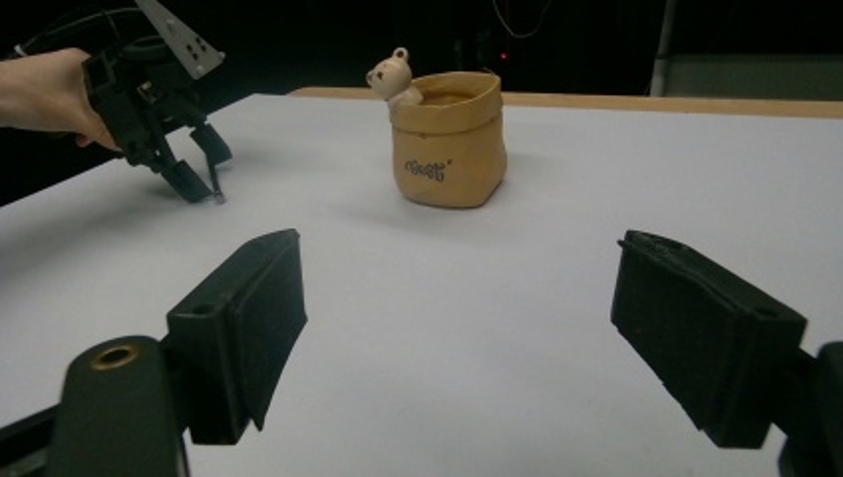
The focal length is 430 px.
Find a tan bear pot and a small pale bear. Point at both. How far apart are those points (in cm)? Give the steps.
Tan bear pot: pixel (448, 150), depth ≈ 28.1 cm
Small pale bear: pixel (390, 76), depth ≈ 27.4 cm
Offset across the image ≈ 5.9 cm
Depth offset = 28.1 − 27.4 = 0.7 cm
Total distance = √(offset across the image² + depth offset²) = √(5.9² + 0.7²) = 5.9 cm
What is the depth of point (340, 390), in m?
0.199
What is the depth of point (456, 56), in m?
1.789
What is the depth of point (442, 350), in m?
0.209
